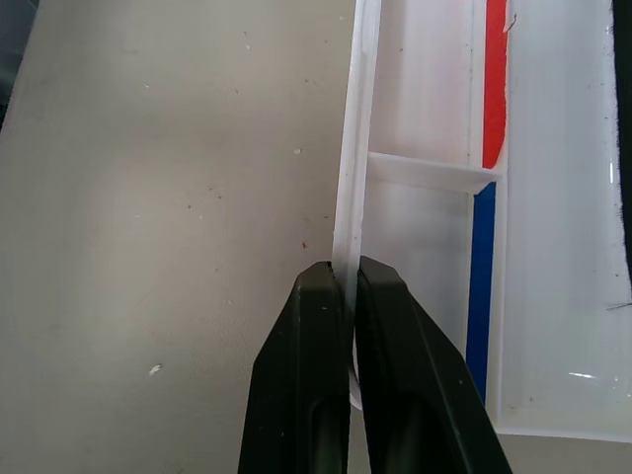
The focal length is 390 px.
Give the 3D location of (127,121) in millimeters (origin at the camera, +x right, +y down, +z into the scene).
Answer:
(-61, -38, 128)

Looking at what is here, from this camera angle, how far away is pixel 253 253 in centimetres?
11.9

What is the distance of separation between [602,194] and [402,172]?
2.56 inches

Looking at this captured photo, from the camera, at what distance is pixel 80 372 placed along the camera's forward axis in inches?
4.30

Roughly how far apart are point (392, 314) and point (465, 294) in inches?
2.33

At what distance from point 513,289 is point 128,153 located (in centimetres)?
12.7

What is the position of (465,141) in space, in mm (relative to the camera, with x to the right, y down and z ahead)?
(51, -31, 128)

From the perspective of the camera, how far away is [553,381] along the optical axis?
108mm

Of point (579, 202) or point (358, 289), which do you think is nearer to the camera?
point (358, 289)

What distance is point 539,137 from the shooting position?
123 mm

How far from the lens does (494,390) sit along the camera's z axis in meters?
0.107

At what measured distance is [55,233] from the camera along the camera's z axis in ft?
0.387

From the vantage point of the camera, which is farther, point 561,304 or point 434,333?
point 561,304

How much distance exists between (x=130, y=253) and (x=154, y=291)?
1.4 centimetres

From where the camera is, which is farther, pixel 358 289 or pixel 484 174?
pixel 484 174

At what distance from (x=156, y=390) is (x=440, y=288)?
8.8 centimetres

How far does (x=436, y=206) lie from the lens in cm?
12.3

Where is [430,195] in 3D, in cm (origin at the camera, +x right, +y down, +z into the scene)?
(3.8, -1.3, 12.4)

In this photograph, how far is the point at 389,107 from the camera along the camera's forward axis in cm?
12.8

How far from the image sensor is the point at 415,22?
0.136m

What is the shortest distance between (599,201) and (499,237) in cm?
3.6
